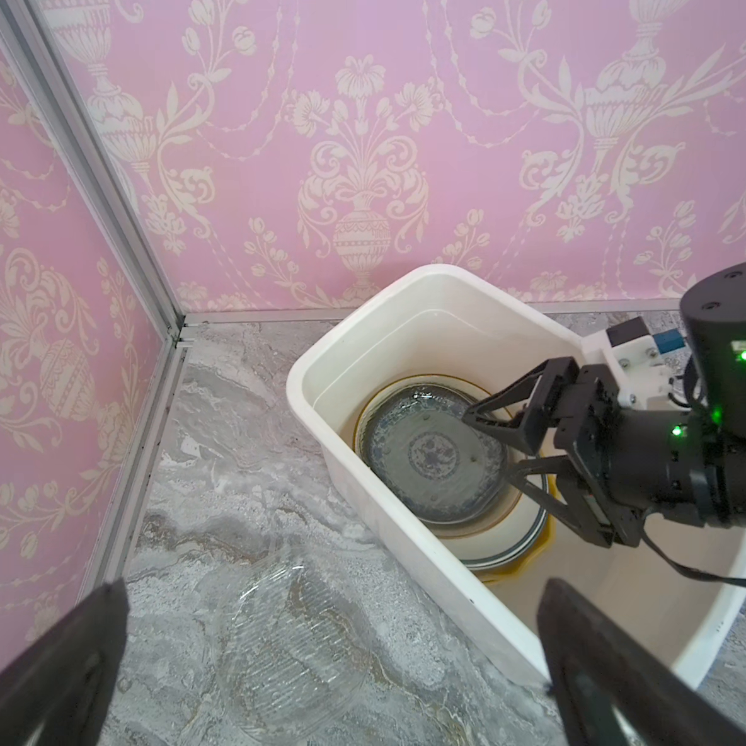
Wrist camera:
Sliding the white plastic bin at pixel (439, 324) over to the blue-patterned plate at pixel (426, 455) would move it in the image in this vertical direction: down.
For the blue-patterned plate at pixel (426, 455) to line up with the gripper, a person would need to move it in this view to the left.
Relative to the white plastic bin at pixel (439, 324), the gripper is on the left.
